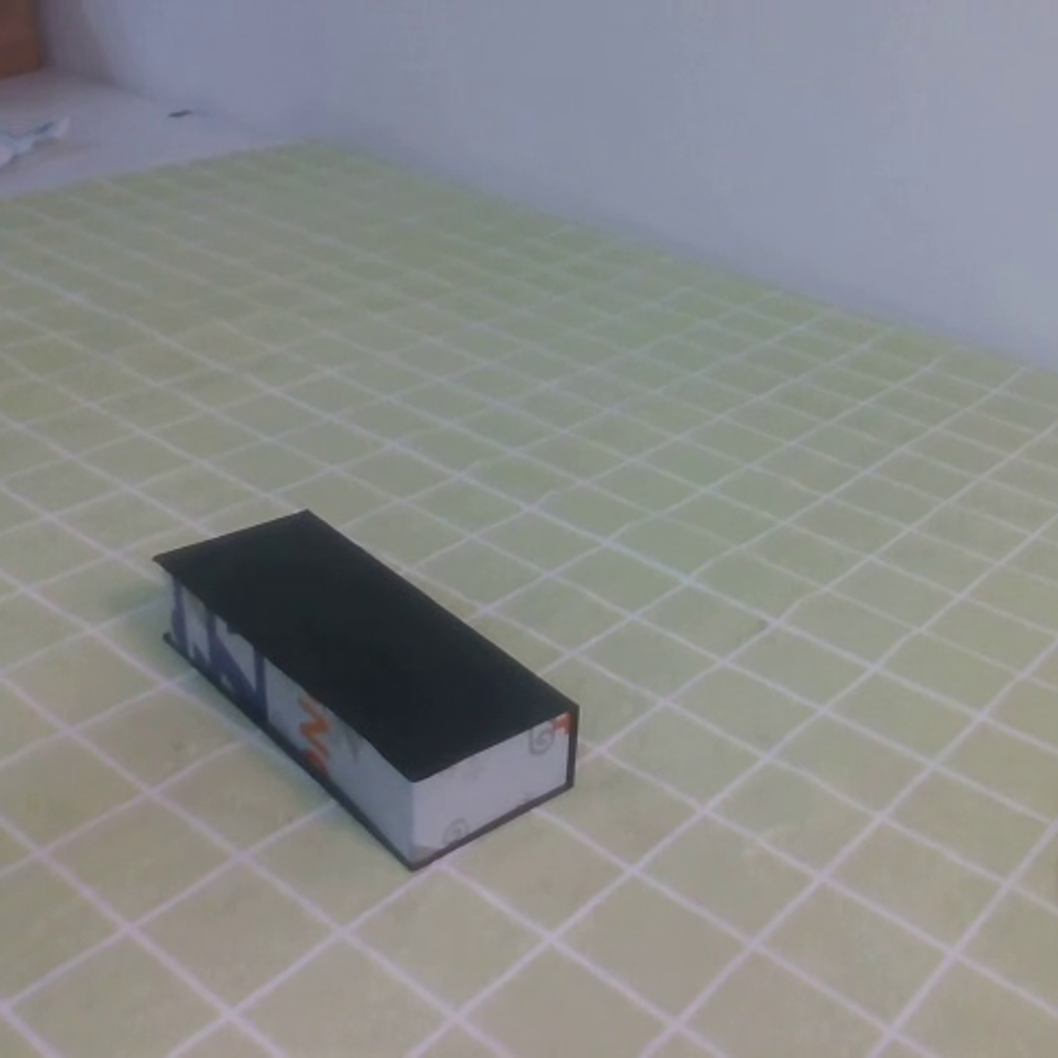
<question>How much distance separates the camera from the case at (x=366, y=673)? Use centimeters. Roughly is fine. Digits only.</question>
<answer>45</answer>
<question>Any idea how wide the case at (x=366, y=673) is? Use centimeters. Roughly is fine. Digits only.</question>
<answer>7</answer>
